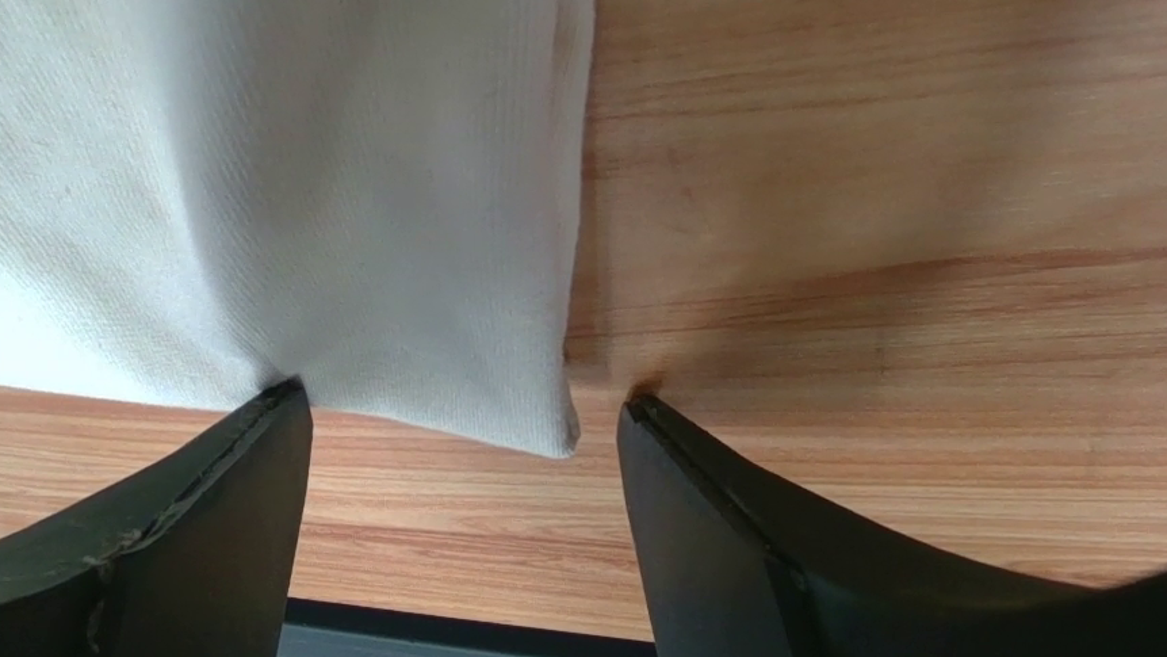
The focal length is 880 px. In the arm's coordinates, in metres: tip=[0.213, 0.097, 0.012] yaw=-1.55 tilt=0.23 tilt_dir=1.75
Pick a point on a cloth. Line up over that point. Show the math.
Cloth: at (98, 94)
Going straight down, the gripper lands at: (465, 404)
Gap right in the picture ≈ -0.049 m
Gap up in the picture ≈ 0.057 m
Picture right, in the arm's axes = (cos(yaw), sin(yaw)) = (cos(-1.55), sin(-1.55)) = (0.021, -1.000)
Picture up, in the arm's axes = (-sin(yaw), cos(yaw)) = (1.000, 0.021)
Move = gap right × picture right + gap up × picture up = -0.049 × (0.021, -1.000) + 0.057 × (1.000, 0.021) = (0.056, 0.050) m
New position = tip + move = (0.213, 0.097) + (0.056, 0.050) = (0.269, 0.147) m
Length of the move = √(0.056² + 0.050²) = 0.075 m
Lined up before the move (within 0.02 m)? 0.075 ≥ 0.02, so no
